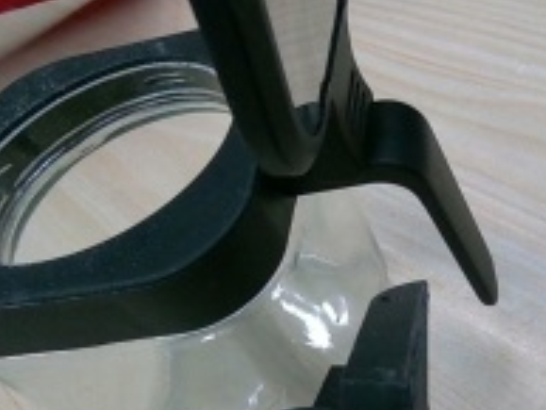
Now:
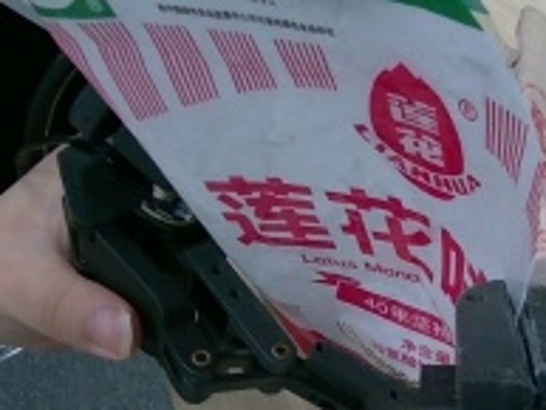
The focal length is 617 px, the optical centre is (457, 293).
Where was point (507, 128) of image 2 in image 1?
out of view
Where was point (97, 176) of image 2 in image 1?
out of view
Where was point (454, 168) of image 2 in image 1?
out of view
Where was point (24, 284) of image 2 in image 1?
out of view
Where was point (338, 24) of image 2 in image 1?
out of view
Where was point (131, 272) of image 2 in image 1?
out of view
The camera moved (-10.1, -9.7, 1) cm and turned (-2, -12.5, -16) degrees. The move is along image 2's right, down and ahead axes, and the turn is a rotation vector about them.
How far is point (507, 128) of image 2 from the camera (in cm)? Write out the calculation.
Same point in image 1: out of view, so can't triangulate
Estimated depth ≈ 9.6 cm
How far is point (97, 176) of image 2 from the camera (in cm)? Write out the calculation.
Same point in image 1: out of view, so can't triangulate
Estimated depth ≈ 18.1 cm
